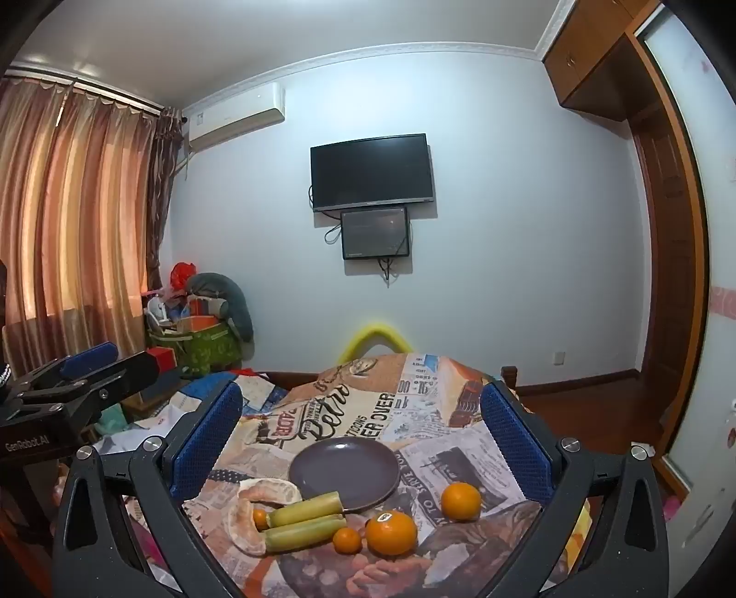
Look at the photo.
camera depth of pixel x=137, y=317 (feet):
5.0
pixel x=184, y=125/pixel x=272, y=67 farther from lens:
pixel x=184, y=125
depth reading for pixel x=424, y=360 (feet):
3.0
